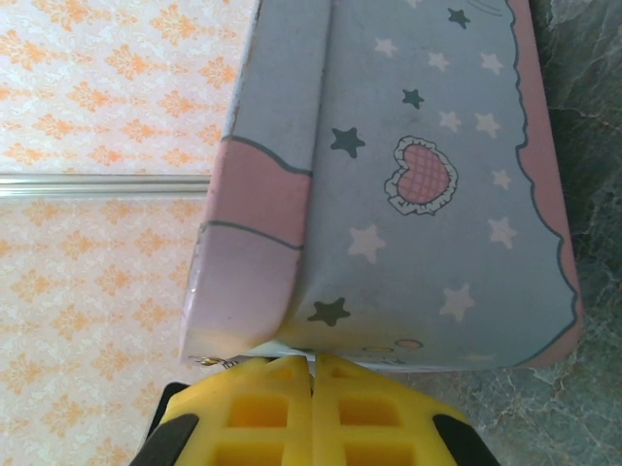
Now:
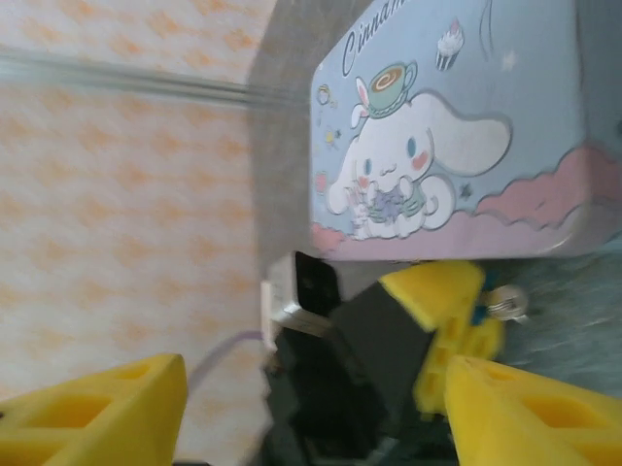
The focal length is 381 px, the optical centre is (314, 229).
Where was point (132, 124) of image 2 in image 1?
[118, 228]
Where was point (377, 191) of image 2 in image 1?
moved
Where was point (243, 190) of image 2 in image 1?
hidden
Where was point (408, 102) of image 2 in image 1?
moved
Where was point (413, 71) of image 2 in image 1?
moved
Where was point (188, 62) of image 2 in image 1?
[169, 162]
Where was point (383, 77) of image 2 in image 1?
moved
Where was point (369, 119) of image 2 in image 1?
moved
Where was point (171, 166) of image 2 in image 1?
[158, 264]
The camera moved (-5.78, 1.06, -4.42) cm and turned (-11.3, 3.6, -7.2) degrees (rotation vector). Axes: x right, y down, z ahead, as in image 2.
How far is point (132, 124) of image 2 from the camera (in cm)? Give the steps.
Same point in image 1: (118, 228)
Lens distortion: small
Corrected for the turn = (118, 228) rotated by (11.3, -3.6, 7.2) degrees = (87, 123)
Shift in x = 87 - 132 = -45 px
Pixels from centre = 87 - 314 = -227 px
Depth = (focal length * move right - pixels from centre * move ahead) / shift = (381 * (-5.78) - (-227) * (-4.42)) / (-45) = (-2202.18 - 1003.34) / (-45) = -3205.52 / (-45) = 71.2 cm
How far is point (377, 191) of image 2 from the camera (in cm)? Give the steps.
Same point in image 1: it moved, so can't triangulate
Depth by eye ~ 18.0 cm
